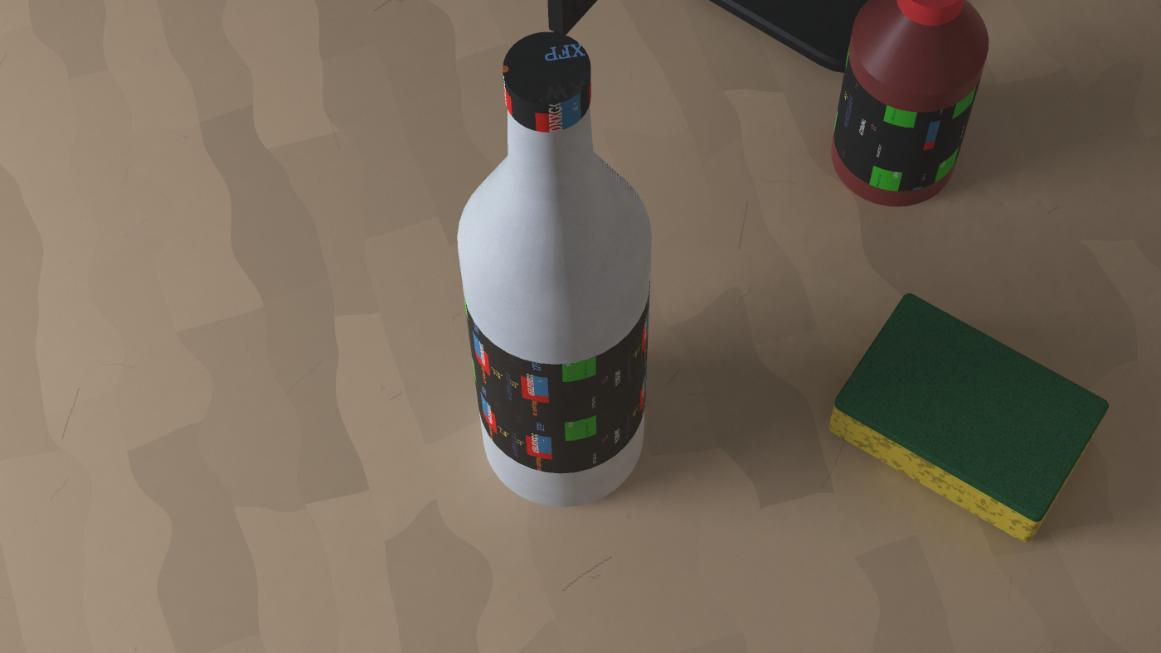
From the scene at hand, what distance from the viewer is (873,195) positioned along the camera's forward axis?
1005 mm

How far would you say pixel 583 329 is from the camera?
781 millimetres

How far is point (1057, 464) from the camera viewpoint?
90.9 centimetres

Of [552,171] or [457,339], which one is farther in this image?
[457,339]

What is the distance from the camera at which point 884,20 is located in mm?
917

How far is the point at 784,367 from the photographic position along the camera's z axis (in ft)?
3.179

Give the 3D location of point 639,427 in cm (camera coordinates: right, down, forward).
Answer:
(2.7, 4.6, 91.6)

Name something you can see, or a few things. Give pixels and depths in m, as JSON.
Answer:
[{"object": "bottle", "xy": [556, 290], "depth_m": 0.762}]

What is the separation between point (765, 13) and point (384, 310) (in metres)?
0.255

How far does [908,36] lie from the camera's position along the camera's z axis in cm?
90.9

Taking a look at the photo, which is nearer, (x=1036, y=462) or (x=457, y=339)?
(x=1036, y=462)

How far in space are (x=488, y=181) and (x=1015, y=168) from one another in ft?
1.174

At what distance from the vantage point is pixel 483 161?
1.024 m

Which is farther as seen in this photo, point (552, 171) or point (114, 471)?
point (114, 471)

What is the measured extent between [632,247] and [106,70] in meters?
0.400

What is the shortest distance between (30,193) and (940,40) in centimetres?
45.7

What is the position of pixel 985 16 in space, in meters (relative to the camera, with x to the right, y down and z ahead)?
(0.213, -0.163, 1.062)

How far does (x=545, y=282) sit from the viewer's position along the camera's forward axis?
2.493 ft
